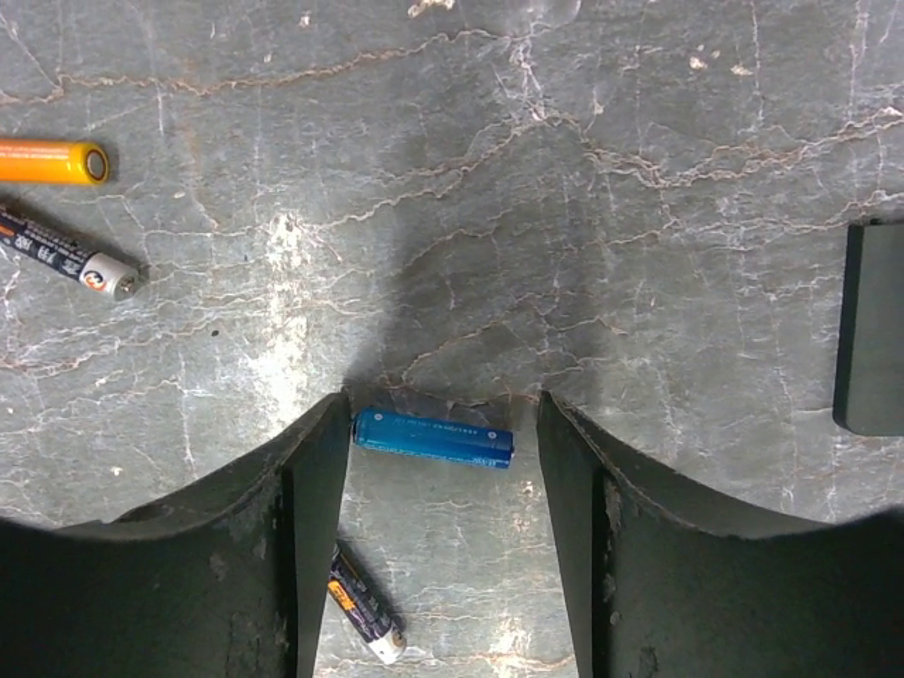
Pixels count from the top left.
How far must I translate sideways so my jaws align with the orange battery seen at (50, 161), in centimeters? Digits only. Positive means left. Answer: 9.3
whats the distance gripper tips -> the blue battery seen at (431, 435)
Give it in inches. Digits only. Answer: 0.3
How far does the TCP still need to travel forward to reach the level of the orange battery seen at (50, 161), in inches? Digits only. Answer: 1.5
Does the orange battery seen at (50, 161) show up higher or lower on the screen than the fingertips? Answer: higher
